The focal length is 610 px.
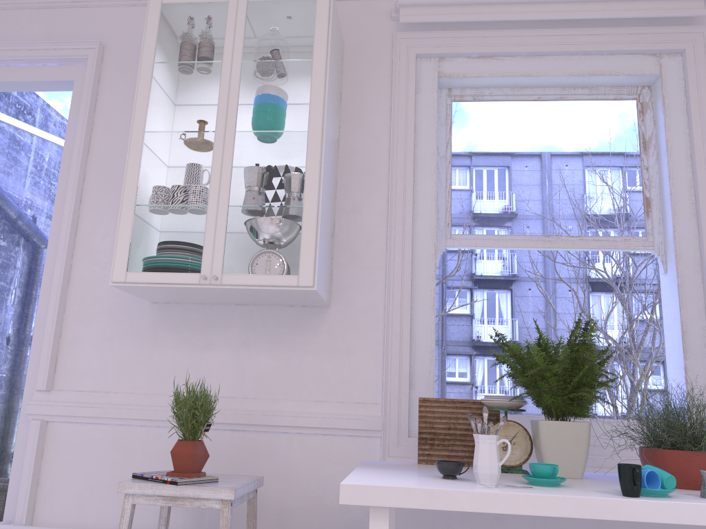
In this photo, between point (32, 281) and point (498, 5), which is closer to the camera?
point (498, 5)

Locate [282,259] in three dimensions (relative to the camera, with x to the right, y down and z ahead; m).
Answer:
(-0.27, -0.02, 2.35)

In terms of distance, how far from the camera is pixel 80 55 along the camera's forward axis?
10.2 feet

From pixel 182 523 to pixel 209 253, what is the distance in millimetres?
1139

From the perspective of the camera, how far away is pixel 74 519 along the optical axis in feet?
8.47

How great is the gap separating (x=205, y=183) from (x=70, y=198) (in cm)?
89

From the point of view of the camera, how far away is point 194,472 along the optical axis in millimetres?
2106

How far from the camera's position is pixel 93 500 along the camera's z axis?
2.59m

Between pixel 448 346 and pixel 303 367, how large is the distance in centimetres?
347

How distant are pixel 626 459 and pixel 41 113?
172 inches

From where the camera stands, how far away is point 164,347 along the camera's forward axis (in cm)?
272

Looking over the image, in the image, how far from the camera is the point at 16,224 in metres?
3.69

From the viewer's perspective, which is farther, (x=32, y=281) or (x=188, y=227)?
(x=32, y=281)

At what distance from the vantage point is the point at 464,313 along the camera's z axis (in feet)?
19.5

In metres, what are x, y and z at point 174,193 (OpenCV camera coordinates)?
(-0.71, -0.28, 2.45)

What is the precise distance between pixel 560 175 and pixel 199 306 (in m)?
1.78

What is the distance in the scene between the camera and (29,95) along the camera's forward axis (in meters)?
4.35

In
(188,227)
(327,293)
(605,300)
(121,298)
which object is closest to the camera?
(188,227)

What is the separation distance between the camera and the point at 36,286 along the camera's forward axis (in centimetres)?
377

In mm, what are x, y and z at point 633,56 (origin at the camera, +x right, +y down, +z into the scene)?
(1316, -974, 2864)

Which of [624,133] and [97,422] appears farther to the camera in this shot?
[624,133]

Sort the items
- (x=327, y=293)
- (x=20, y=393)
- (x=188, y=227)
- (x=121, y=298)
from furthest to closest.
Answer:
(x=20, y=393) > (x=121, y=298) > (x=327, y=293) > (x=188, y=227)

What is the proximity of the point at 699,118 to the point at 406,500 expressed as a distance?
2230 millimetres
